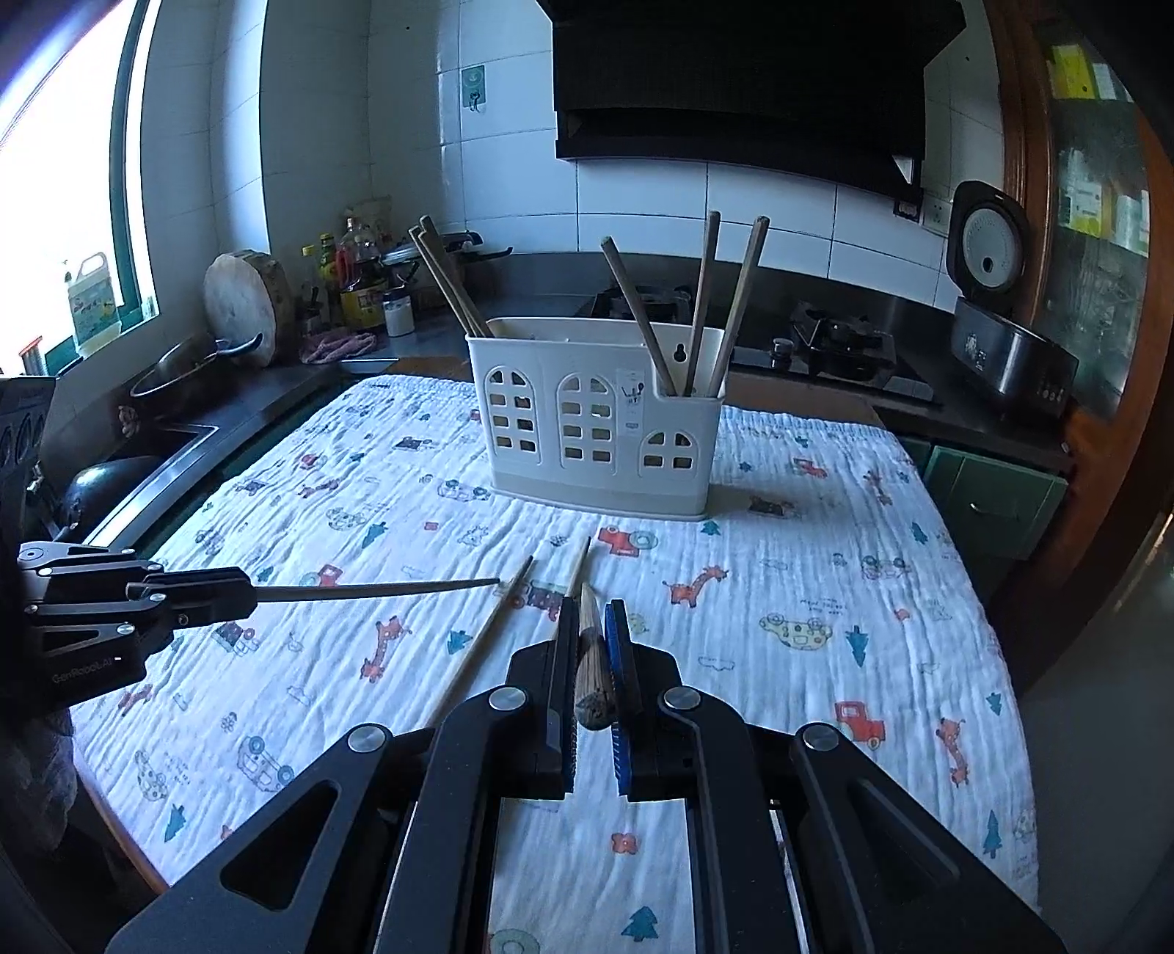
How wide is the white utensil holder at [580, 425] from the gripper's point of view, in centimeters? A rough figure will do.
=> 19
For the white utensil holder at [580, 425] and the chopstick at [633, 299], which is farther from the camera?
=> white utensil holder
